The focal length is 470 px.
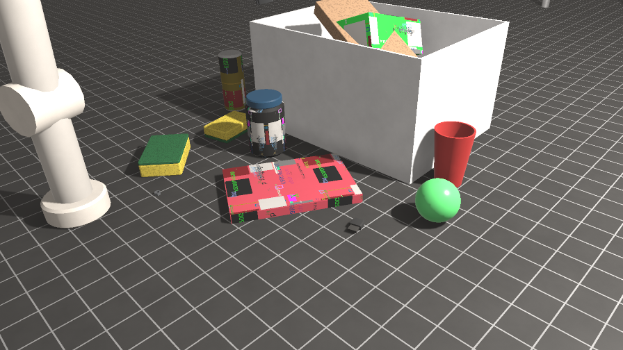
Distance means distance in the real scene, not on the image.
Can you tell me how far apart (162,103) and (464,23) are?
28.38 inches

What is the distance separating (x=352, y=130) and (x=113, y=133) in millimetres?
531

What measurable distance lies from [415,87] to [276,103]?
26.1 centimetres

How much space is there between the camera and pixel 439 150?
772 millimetres

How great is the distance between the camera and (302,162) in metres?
0.859

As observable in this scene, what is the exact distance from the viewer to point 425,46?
3.359 feet

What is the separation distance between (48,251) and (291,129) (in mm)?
498

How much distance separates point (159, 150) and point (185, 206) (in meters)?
0.166

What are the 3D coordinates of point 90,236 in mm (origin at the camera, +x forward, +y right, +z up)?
(712, -335, -93)

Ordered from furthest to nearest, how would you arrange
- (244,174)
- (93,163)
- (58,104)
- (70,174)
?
1. (93,163)
2. (244,174)
3. (70,174)
4. (58,104)

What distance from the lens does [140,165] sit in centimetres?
84.6

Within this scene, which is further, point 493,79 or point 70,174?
point 493,79

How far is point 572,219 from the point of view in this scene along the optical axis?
2.350ft

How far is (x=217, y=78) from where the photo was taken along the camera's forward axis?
1.314m

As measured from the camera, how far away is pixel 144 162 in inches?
33.20

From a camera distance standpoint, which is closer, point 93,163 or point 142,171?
point 142,171

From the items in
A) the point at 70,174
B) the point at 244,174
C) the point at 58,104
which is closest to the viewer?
the point at 58,104

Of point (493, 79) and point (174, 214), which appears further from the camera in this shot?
point (493, 79)

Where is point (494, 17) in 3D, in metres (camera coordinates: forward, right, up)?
(1.847, 0.718, 0.617)

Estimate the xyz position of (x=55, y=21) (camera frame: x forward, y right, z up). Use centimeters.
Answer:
(200.2, -108.5, 65.4)

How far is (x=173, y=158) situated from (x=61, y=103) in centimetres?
22.9

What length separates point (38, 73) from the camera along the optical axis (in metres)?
0.626

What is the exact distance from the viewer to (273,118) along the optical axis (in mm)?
868
